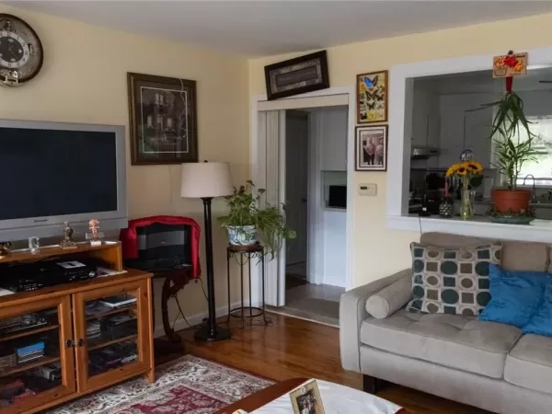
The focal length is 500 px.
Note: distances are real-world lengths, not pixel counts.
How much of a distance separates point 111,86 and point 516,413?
318 centimetres

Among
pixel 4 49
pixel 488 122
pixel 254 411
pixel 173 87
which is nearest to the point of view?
pixel 254 411

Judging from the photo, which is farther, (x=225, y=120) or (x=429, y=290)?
(x=225, y=120)

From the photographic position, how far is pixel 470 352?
2501 mm

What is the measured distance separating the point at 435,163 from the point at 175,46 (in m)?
3.88

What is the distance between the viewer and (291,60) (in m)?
4.20

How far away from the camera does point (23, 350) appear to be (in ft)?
8.58

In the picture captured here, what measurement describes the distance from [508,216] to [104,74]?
9.57 feet

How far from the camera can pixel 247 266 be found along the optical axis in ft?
15.3

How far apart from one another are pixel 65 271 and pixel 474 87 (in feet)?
16.4

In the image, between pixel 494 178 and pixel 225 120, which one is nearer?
pixel 225 120

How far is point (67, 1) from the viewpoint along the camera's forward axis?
2872 millimetres

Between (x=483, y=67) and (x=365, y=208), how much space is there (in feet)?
4.31

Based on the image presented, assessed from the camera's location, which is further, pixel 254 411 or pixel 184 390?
pixel 184 390

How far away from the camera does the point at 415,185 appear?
606 centimetres

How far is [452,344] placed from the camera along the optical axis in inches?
101

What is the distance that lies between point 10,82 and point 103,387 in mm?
1868

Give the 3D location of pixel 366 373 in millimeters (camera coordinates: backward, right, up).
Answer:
(-2925, 532, -980)

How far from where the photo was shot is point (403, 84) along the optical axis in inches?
144

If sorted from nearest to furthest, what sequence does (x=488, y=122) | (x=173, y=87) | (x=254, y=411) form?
(x=254, y=411)
(x=173, y=87)
(x=488, y=122)

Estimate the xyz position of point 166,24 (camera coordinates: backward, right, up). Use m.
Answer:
(-3.36, -0.73, 1.22)

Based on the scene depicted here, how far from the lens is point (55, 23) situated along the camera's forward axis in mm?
3207

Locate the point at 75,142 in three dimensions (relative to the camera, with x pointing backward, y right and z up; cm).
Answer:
(-296, -117, 38)
